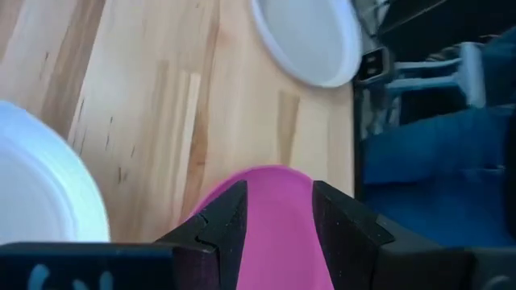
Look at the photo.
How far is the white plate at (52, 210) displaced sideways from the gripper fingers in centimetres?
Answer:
14.5 left
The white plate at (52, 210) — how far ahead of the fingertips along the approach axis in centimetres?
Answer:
4.7
